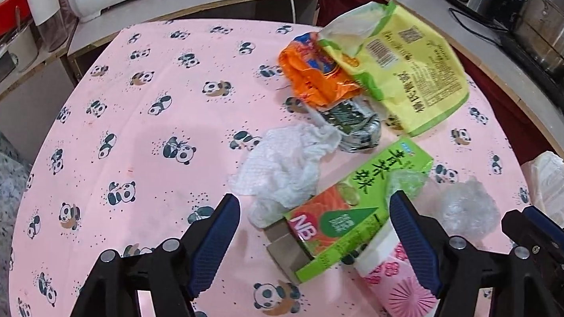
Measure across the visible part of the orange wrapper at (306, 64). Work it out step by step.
Real size ≈ 7.4 cm
Edge pixels: (289, 43), (336, 101)
Size in pixels = √((336 - 289)² + (101 - 43)²) = 75 px
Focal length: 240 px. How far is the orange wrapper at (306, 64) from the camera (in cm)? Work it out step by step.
Distance = focal length · real size / size in pixels = 240 · 7.4 / 75 = 23.7 cm
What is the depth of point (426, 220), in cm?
8.6
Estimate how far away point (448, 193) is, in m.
0.193
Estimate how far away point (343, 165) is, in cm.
23.4
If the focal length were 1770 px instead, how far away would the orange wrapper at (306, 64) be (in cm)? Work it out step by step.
Distance = focal length · real size / size in pixels = 1770 · 7.4 / 75 = 174.6 cm
